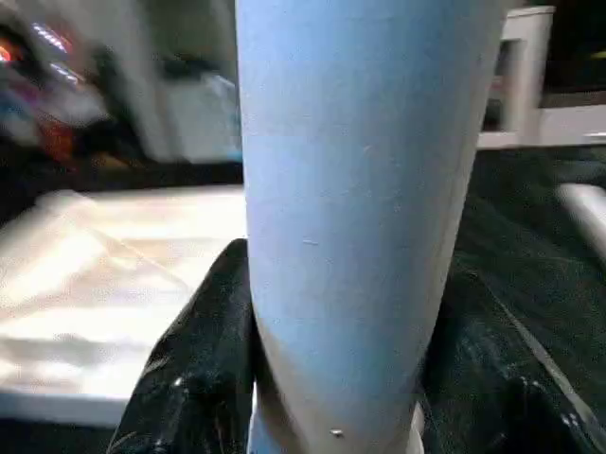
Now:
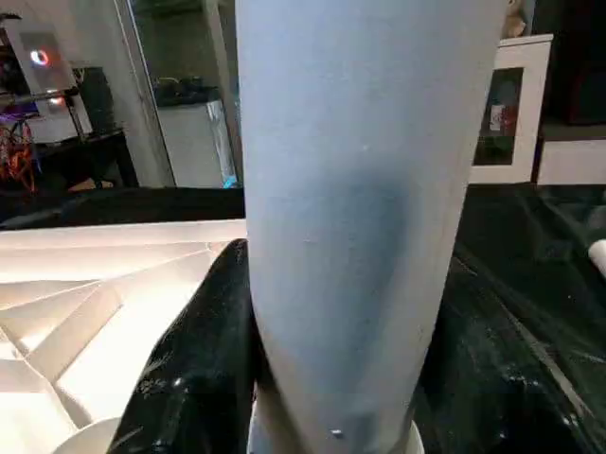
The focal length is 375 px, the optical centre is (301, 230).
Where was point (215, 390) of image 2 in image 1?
on the gripper
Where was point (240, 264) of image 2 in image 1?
on the gripper
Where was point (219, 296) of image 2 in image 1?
on the gripper
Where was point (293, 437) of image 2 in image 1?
on the gripper
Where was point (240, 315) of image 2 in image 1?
on the gripper
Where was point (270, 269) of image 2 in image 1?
on the gripper
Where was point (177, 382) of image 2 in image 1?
on the gripper
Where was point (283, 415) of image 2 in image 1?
on the gripper
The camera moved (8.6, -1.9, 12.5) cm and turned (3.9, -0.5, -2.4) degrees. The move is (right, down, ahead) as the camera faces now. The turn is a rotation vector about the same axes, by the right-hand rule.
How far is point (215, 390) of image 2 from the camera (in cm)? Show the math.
Match in image 1: it moves with the camera, so can't triangulate
Depth ≈ 5.3 cm
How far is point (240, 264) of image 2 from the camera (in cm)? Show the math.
Match in image 1: it moves with the camera, so can't triangulate
Depth ≈ 7.6 cm
